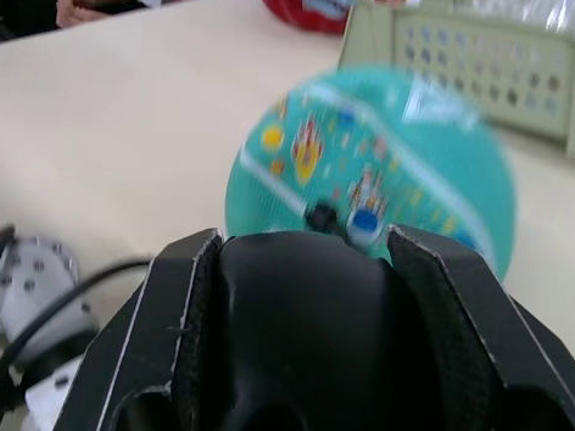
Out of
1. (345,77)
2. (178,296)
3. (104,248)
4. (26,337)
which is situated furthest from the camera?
(104,248)

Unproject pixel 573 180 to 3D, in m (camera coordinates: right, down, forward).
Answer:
(0.261, -0.032, 0.451)

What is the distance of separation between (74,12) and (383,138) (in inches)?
41.84

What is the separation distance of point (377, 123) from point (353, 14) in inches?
13.62

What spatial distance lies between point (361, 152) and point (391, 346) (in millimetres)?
177

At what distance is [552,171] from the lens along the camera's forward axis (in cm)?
46.1

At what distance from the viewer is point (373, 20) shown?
1.697 ft

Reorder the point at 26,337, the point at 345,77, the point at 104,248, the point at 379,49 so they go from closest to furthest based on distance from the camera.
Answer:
1. the point at 26,337
2. the point at 345,77
3. the point at 104,248
4. the point at 379,49

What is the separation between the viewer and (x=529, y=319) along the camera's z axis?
0.06 meters

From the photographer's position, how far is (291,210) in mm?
264

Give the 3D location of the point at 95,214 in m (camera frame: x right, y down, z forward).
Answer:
(-0.159, 0.000, 0.387)

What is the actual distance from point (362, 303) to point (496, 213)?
197 millimetres

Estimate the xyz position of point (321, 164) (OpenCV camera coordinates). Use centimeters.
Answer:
(1.7, -2.6, 25.2)

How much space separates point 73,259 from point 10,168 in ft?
0.72

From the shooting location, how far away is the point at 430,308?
0.07 meters

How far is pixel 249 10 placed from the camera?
787mm

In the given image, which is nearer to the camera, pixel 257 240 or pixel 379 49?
pixel 257 240

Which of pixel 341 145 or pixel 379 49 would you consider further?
pixel 379 49

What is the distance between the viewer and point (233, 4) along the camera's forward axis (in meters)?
0.81

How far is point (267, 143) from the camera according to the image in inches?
10.36

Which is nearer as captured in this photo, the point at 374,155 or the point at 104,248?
the point at 374,155

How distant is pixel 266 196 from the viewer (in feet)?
0.87

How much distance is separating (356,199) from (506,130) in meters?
0.34
